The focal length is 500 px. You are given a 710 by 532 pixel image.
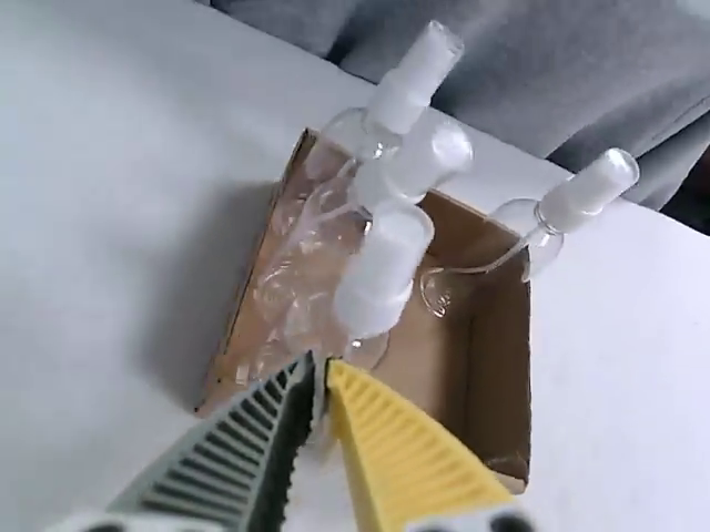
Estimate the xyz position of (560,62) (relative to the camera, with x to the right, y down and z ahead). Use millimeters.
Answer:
(150, -150, 369)

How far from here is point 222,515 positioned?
0.077 m

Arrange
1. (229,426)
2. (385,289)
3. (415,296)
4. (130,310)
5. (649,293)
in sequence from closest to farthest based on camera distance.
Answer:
(229,426)
(385,289)
(130,310)
(415,296)
(649,293)

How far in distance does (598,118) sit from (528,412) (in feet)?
0.922

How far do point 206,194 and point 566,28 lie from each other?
0.265m

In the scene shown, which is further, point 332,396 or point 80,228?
point 80,228

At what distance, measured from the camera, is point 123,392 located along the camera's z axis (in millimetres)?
231

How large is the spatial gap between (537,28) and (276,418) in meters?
0.343

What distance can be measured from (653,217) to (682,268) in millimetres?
59

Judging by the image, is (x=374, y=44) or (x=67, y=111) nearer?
(x=67, y=111)

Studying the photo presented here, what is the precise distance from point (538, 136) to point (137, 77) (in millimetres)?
325

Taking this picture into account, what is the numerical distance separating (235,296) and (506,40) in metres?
0.263

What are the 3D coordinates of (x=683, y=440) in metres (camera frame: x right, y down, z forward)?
(0.247, 0.131, 0.378)

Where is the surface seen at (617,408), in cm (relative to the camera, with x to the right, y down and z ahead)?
(18.8, 10.2, 36.3)

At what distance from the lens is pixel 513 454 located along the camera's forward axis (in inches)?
9.95

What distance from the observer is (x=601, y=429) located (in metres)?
0.347

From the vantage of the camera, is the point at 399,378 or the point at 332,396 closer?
the point at 332,396

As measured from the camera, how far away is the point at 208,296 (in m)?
0.270

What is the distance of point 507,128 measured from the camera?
0.440 metres

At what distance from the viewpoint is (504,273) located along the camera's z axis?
310 mm

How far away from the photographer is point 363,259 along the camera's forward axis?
14.9cm

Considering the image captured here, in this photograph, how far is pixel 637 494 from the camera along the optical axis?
333mm

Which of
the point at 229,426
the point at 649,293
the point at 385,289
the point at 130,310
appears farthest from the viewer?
the point at 649,293
